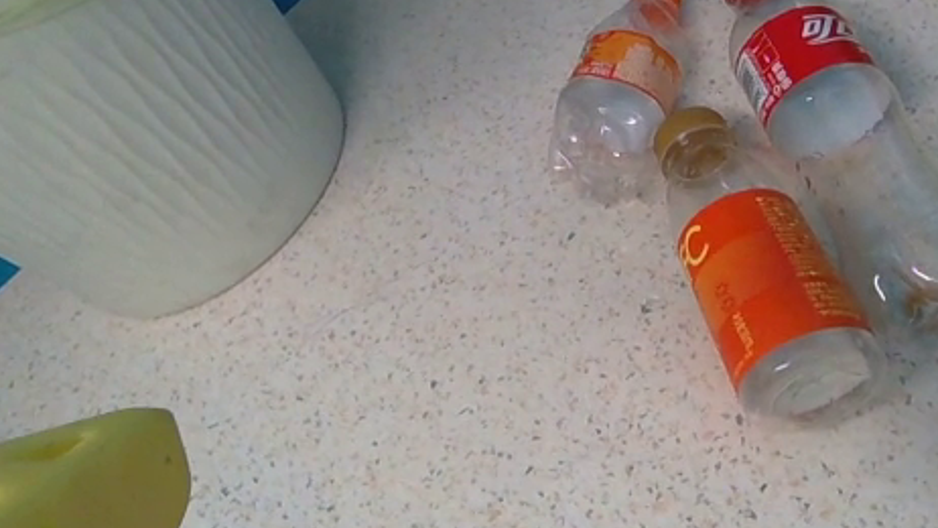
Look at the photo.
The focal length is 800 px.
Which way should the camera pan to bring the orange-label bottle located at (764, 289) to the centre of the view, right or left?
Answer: right
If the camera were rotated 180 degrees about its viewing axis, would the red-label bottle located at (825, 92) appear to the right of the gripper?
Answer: no
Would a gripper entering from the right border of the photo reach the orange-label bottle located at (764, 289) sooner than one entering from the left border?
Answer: yes
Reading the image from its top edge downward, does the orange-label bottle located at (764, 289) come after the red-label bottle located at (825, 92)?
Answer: yes
